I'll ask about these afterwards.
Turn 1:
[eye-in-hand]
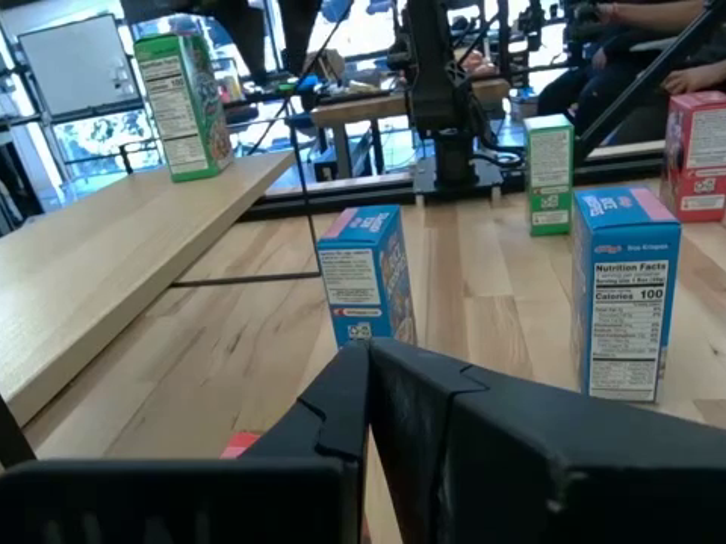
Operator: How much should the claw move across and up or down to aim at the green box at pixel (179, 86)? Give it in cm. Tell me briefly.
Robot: Slide 13.2 cm to the left and 6.6 cm up.
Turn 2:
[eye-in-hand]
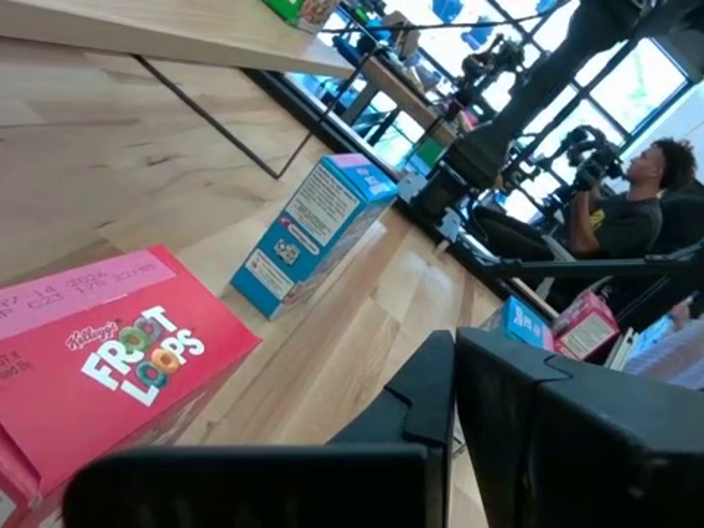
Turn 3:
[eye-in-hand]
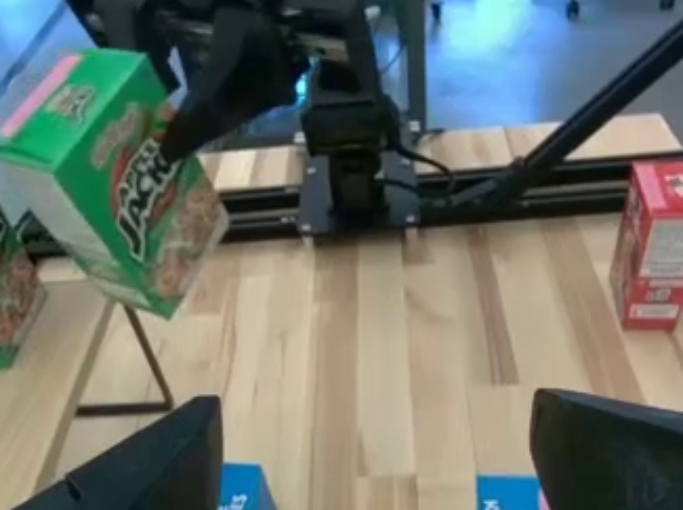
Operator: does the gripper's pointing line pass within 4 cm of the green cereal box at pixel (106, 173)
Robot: no
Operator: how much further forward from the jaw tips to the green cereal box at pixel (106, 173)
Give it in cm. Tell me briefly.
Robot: 20.0 cm from the fingertips.
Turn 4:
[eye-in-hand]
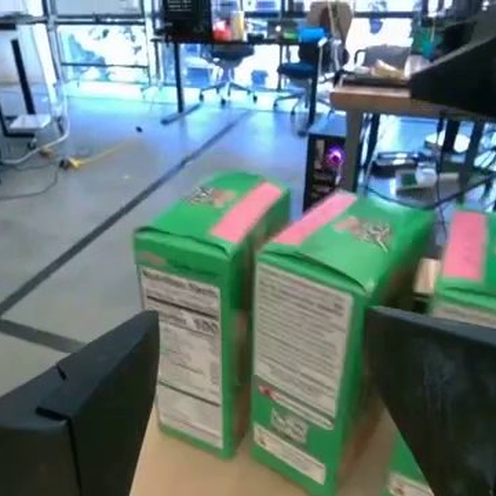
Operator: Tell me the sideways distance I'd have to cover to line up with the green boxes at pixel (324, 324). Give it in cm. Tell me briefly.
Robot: Should be 2.6 cm to the right.
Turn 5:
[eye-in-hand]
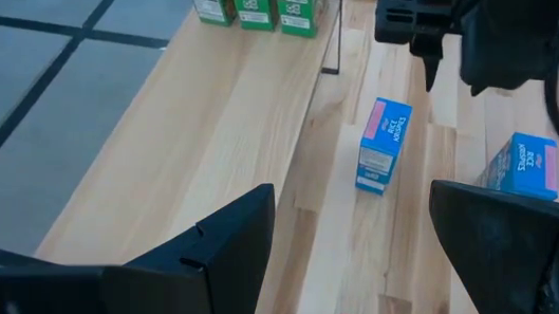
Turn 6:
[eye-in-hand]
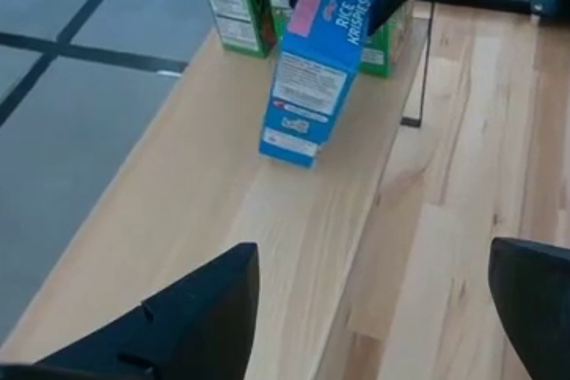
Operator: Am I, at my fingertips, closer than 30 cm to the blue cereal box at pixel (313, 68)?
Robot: yes
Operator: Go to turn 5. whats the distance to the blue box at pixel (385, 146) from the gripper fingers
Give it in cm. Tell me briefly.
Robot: 27.6 cm in a straight line.
